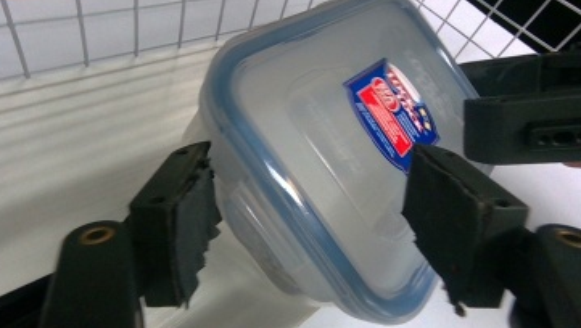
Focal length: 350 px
Check whether the distance from the camera to the spot at 428,208 is below 200mm.
Answer:
yes
Quick one: depth of the spot at 266,166?
Answer:
78mm
Checking: how far is the spot at 264,145 from my camera right now?
Answer:
79mm
Say whether the spot at 314,21 is located less than 200mm from the camera that shot this.
Answer:
yes
Distance of the spot at 68,28 from the lens?
Answer:
181mm
distance the spot at 337,161 and the spot at 68,28
Answer:
175mm
How far is the spot at 517,126 from me, looking through this camera?
Answer:
105mm
What's the depth of the spot at 337,161 in this frame?
Answer:
91mm
